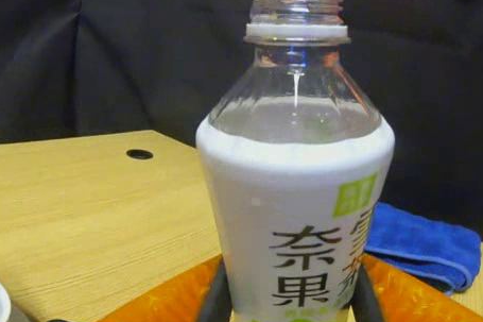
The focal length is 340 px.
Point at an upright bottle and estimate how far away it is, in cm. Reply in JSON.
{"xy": [293, 220], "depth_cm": 8.0}
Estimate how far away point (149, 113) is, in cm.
71.4
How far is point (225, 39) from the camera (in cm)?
57.1
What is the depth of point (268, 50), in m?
0.089
